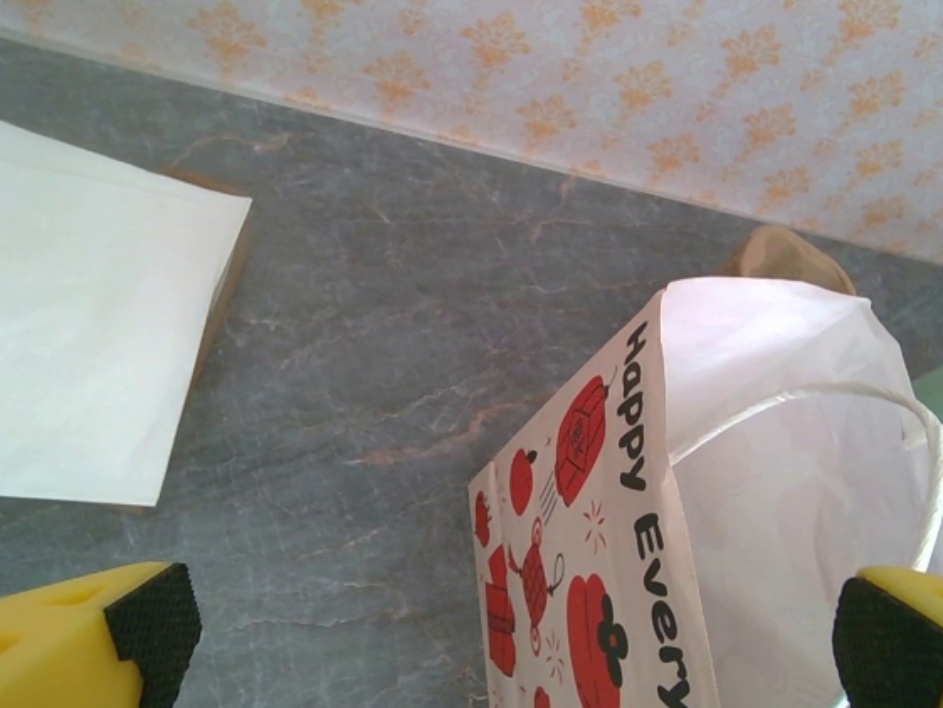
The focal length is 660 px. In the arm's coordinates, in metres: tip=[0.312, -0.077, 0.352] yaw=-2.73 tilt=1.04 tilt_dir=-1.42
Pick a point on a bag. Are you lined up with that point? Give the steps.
Bag: at (678, 518)
Where the gripper would land, going straight down: (284, 703)
Gap right in the picture ≈ 0.091 m
Gap up in the picture ≈ 0.043 m
Picture right, in the arm's axes = (cos(yaw), sin(yaw)) = (cos(-2.73), sin(-2.73)) = (-0.916, -0.400)
Picture up, in the arm's axes = (-sin(yaw), cos(yaw)) = (0.400, -0.916)
Move = gap right · picture right + gap up · picture up = 0.091 · (-0.916, -0.400) + 0.043 · (0.400, -0.916) = (-0.066, -0.076) m
New position = tip + move = (0.312, -0.077) + (-0.066, -0.076) = (0.246, -0.153) m
Distance to move = √((-0.066)² + (-0.076)²) = 0.101 m
Lined up (within 0.02 m)? 0.101 ≥ 0.02, so no
